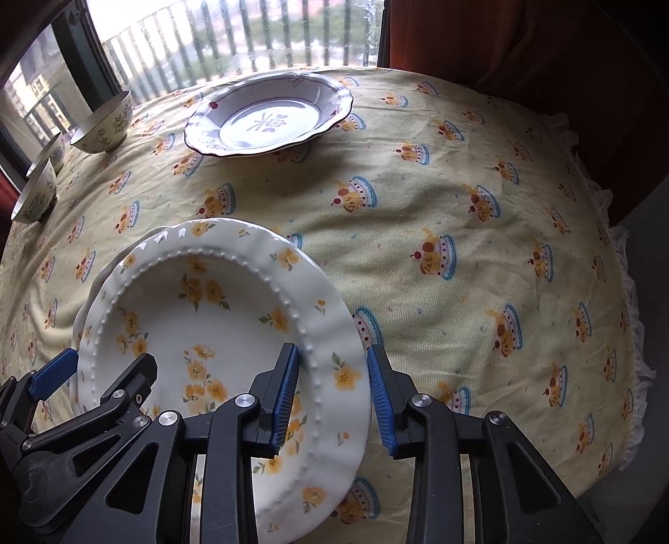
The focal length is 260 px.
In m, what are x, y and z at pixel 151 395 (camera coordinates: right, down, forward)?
(-0.122, 0.073, 0.131)

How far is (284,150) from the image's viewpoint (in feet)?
0.746

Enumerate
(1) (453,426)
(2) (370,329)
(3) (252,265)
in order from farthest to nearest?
(2) (370,329) > (3) (252,265) > (1) (453,426)

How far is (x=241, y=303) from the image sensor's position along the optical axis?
13.8 centimetres

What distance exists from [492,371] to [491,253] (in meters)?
0.096

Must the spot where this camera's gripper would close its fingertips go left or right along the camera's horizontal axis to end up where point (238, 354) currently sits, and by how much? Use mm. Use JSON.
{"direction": "left", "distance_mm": 54}

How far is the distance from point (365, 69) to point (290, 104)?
166 millimetres

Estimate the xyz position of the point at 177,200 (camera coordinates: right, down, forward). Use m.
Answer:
(-0.150, -0.084, 0.208)

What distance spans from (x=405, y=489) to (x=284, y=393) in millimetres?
126

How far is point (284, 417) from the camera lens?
79 mm

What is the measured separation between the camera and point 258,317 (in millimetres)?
135

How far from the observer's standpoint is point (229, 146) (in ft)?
0.734

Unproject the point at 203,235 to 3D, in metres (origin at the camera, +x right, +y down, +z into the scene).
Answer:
(-0.075, -0.030, 0.134)

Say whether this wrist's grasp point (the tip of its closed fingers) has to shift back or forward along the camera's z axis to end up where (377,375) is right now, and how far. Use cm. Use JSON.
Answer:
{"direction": "back", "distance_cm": 3.4}

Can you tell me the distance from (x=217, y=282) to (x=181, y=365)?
0.061 metres

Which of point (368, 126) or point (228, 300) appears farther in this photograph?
point (368, 126)

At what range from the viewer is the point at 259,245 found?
0.129 meters

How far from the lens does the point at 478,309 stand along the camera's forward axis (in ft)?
0.557

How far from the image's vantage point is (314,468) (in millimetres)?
94

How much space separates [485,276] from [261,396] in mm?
181

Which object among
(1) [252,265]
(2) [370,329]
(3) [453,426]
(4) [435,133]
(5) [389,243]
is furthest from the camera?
(4) [435,133]

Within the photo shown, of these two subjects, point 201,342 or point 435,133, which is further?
point 435,133

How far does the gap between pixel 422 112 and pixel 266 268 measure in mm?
283

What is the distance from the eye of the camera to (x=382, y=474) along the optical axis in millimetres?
134

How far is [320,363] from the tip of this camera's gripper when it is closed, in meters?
0.020

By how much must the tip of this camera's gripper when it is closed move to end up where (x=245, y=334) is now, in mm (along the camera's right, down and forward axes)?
(-50, -10, 8)

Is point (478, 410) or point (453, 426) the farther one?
point (478, 410)
